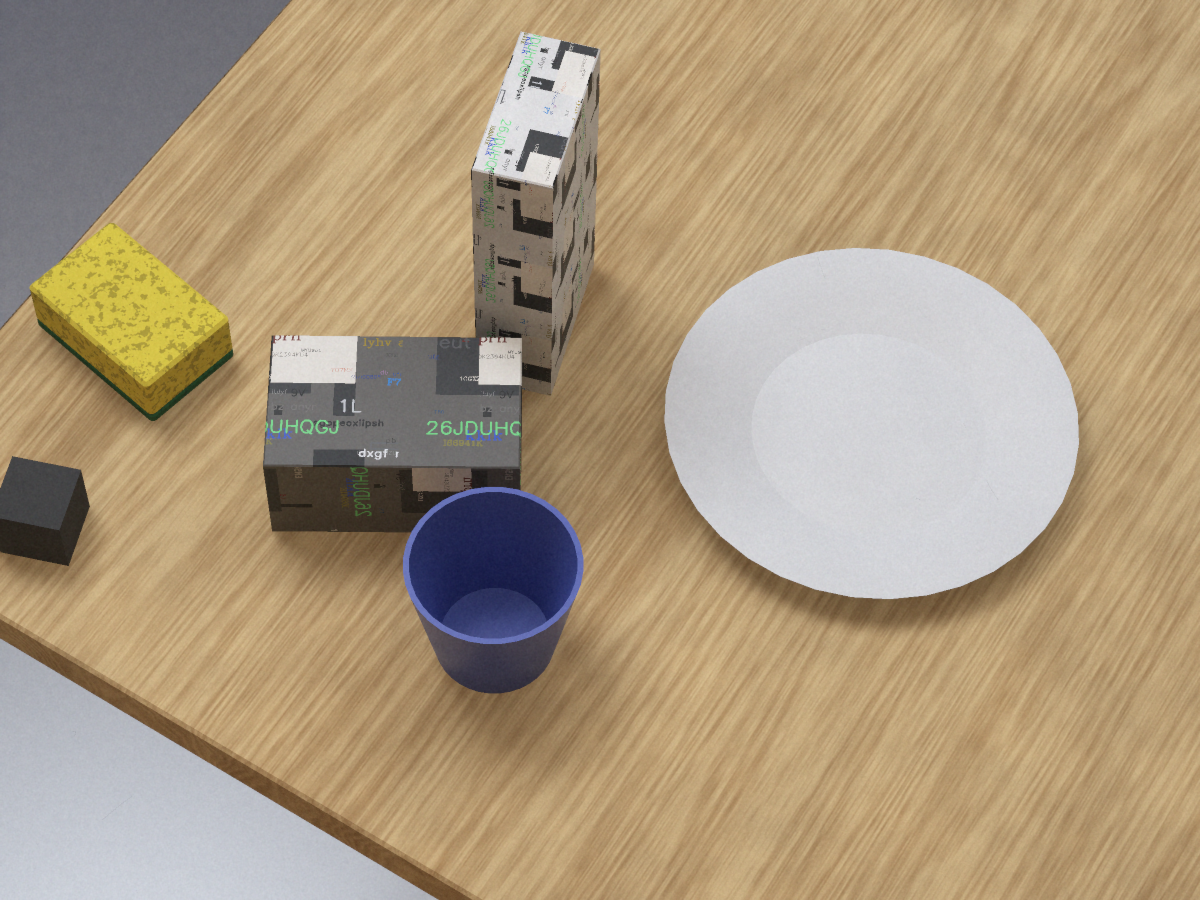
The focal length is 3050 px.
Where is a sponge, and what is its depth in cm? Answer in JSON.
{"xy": [132, 321], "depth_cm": 162.1}
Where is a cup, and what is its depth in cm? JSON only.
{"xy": [493, 584], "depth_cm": 157.6}
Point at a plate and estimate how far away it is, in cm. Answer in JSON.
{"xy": [871, 423], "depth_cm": 163.6}
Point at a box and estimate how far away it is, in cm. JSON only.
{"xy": [387, 427], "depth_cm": 155.4}
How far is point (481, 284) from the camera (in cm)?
157.2
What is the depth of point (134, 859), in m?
2.412
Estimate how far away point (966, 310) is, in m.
1.664
